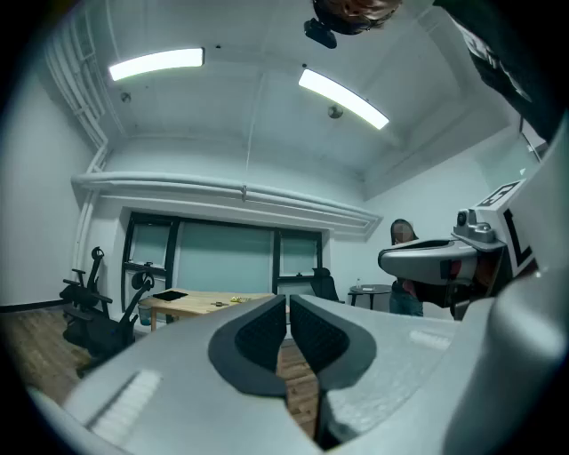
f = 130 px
Check: point (348, 227) nearer than 110 cm to camera?
A: Yes B: No
=> B
Check: point (383, 165) nearer than 480 cm to camera?
A: No B: Yes
=> B
Check: point (352, 120) nearer than 80 cm to camera?
A: No B: Yes
=> A
Check: point (352, 183) nearer than 600 cm to camera?
A: No B: Yes
=> B
Check: point (250, 250) nearer than 400 cm to camera?
A: Yes B: No
=> A
Check: point (180, 307) nearer than 30 cm to camera?
A: No B: Yes
=> A
how about point (324, 139), is it farther than 90 cm from the camera
A: No B: Yes
=> B
Measure how far point (352, 120) and point (383, 165) are from each other.
A: 202 cm B: 118 cm C: 346 cm
=> B
